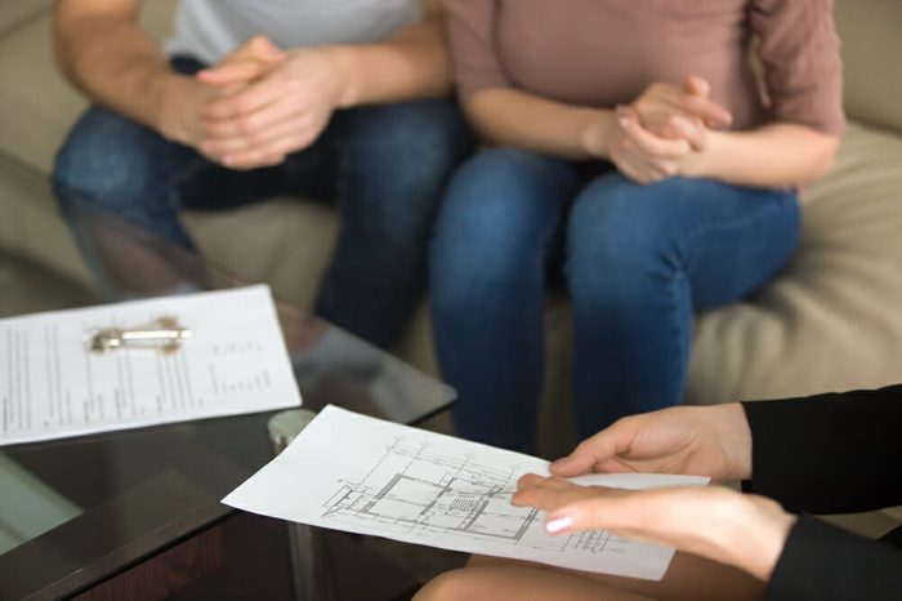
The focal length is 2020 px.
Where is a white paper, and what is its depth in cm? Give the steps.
Pixel: (436, 495)
Edges: (262, 468), (671, 550)
Span in pixels = sqrt((671 - 262)**2 + (550 - 468)**2) = 417 px
Real span ~ 27.0 cm
Distance from the camera = focal length * real span / span in pixels = 2020 * 27.0 / 417 = 130.8 cm
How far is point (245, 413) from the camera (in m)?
1.48
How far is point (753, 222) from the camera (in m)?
1.71
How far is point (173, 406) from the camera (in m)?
1.48
